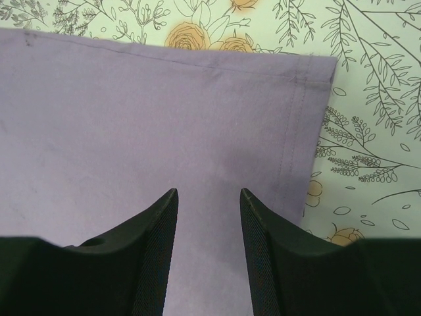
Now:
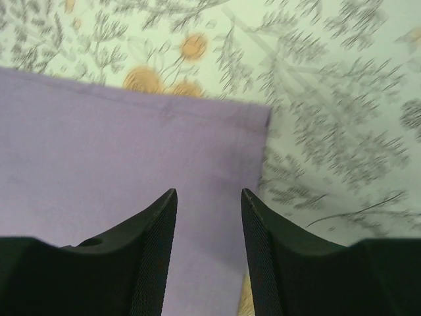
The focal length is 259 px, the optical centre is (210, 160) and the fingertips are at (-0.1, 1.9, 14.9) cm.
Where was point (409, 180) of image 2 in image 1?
out of view
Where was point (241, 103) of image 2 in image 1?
[300, 55]
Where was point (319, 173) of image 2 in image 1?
[394, 138]
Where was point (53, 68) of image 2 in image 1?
[93, 29]
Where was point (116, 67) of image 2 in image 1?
[159, 24]
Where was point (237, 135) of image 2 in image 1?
[292, 93]
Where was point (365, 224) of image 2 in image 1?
out of view
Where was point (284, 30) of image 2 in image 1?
out of view
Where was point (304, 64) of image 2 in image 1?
[385, 3]
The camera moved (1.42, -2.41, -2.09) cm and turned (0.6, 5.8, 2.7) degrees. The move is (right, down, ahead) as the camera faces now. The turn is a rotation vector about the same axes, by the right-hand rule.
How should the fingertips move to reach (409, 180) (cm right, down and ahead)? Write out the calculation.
Same point in image 1: out of view, so can't triangulate
Depth ≈ 15.7 cm
Right of the camera = (x - centre x) × depth / focal length = (409 - 210) × 15.7 / 259 = 12.1 cm
Down from the camera = (y - centre y) × depth / focal length = (180 - 160) × 15.7 / 259 = 1.2 cm
From the fingertips = (right, down, depth) - fingertips = (12.1, 1.2, 15.7) - (-0.1, 1.9, 14.9) = (12.2, -0.7, 0.8) cm
If I closed now, would that point be between the fingertips? no
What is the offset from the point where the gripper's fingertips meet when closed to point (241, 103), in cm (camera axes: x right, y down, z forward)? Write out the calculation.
Same point in image 1: (300, 55)
Lens distortion: small
Without the rotation = (300, 55) rotated by (-0.6, -5.8, -2.7) degrees = (266, 58)
Shift in y = 58 - 103 = -45 px
Pixels from centre = 58 - 160 = -102 px
Depth = (focal length × move down - pixels from centre × move ahead) / shift = (259 × (-2.41) - (-102) × (-2.09)) / (-45) = (-624.19 - 213.18) / (-45) = -837.37 / (-45) = 18.6 cm
Right of the camera = (x - centre x) × depth / focal length = (241 - 210) × 18.6 / 259 = 2.2 cm
Down from the camera = (y - centre y) × depth / focal length = (103 - 160) × 18.6 / 259 = -4.1 cm
From the fingertips = (right, down, depth) - fingertips = (2.2, -4.1, 18.6) - (-0.1, 1.9, 14.9) = (2.3, -6.0, 3.7) cm
If I closed now, would that point be between the fingertips? no
